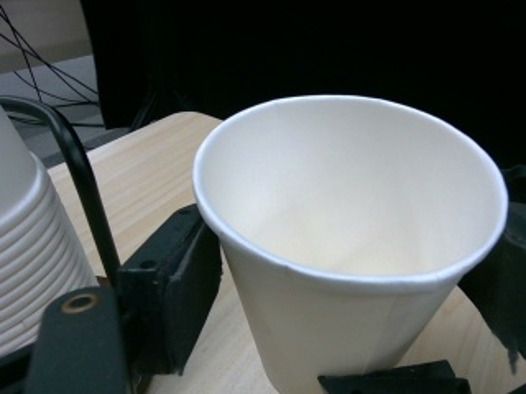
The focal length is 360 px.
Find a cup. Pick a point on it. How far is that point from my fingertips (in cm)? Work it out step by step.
Where the fingertips would meet: pixel (341, 220), depth ≈ 11.4 cm
Cup: pixel (352, 201), depth ≈ 12.0 cm
Forward = object depth − fingertip depth = 12.0 − 11.4 = 0.6 cm
Right of the fingertips ≈ 0.4 cm
Down from the fingertips ≈ -0.6 cm
Total distance = √(forward² + right² + down²) = √(0.6² + 0.4² + (-0.6)²) = 0.9 cm
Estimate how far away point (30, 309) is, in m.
0.126
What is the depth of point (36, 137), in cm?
124.5
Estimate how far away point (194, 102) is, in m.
0.957
